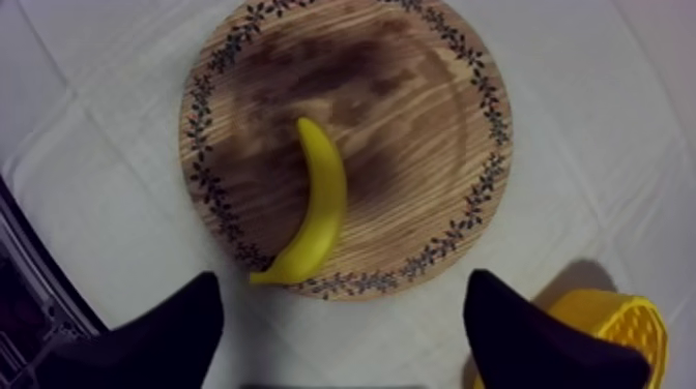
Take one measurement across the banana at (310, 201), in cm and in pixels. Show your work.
Physical span ≈ 12.3 cm
Edges: (286, 284), (330, 139)
Span in the image = sqrt((330 - 286)^2 + (284 - 139)^2) = 152 px
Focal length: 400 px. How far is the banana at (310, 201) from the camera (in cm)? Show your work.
Depth = focal length * physical span / span in the image = 400 * 12.3 / 152 = 32.4 cm
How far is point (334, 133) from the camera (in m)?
0.348
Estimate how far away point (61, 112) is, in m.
0.310
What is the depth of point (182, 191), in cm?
33.4
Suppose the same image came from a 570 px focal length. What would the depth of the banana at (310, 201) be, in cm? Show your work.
Depth = focal length * physical span / span in the image = 570 * 12.3 / 152 = 46.1 cm
